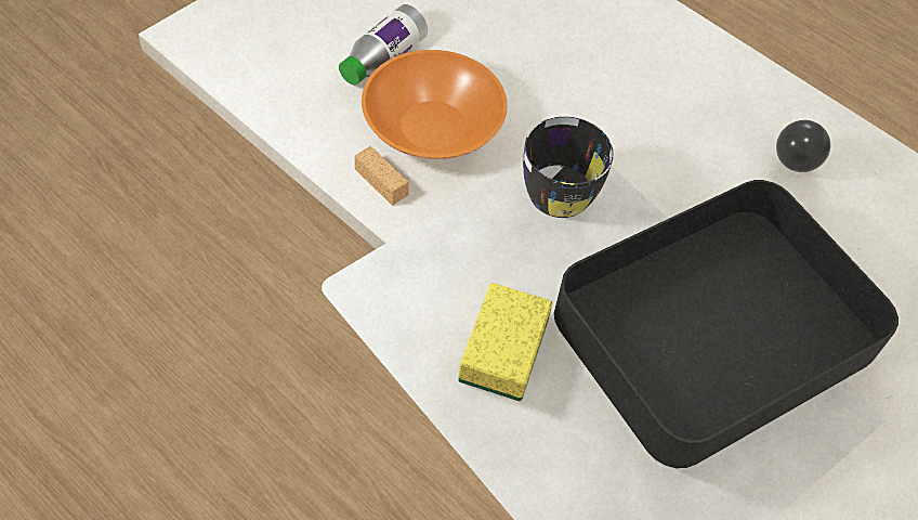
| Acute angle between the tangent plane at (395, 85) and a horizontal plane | 42 degrees |
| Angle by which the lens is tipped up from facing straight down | 35 degrees |
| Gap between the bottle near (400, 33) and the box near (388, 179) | 10 centimetres |
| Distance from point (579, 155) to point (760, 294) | 24 centimetres |
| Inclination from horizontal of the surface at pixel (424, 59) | 57 degrees |
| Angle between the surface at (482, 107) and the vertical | 50 degrees |
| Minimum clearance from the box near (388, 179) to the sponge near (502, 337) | 15 centimetres |
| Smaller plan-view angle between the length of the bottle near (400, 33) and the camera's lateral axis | 52 degrees |
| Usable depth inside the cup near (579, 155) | 7 centimetres |
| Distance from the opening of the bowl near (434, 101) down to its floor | 4 centimetres |
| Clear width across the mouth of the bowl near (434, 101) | 15 centimetres |
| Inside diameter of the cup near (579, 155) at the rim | 9 centimetres |
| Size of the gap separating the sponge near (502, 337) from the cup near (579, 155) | 11 centimetres |
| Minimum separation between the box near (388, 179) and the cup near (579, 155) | 12 centimetres |
